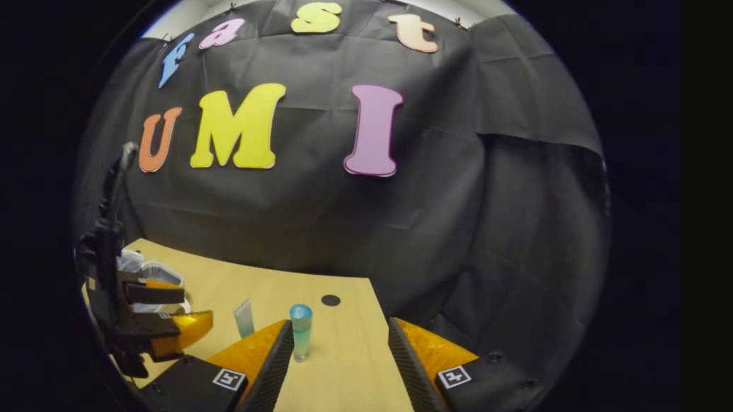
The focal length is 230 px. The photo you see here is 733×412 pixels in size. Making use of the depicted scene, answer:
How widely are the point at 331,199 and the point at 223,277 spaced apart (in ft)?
1.546

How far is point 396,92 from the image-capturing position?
2.283 ft

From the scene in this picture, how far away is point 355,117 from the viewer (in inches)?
27.26

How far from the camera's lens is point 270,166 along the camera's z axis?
690 mm

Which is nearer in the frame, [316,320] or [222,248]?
[316,320]

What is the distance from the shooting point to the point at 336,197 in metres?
0.736

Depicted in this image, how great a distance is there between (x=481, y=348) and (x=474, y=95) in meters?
1.121

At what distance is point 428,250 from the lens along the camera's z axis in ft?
2.698

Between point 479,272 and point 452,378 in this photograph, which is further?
point 479,272

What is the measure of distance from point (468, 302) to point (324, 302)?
583 millimetres

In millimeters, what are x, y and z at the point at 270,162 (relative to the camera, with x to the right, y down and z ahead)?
(-296, -167, 688)

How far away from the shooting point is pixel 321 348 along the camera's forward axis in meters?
0.416

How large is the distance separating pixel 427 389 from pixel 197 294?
2.310 feet

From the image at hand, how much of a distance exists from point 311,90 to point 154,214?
0.791 meters

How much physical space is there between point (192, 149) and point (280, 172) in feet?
1.237

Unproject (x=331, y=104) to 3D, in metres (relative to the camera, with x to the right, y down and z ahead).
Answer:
(-0.097, -0.375, 0.679)

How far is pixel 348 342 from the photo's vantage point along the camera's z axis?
1.489ft

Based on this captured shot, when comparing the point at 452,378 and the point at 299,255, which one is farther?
the point at 299,255

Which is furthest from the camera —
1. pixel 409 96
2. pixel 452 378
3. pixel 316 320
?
pixel 409 96

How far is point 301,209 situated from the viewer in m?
0.727

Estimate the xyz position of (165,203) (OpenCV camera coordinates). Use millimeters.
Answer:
(-763, -51, 649)

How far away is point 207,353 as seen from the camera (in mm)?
298

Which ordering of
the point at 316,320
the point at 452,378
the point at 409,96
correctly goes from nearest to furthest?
the point at 452,378
the point at 316,320
the point at 409,96
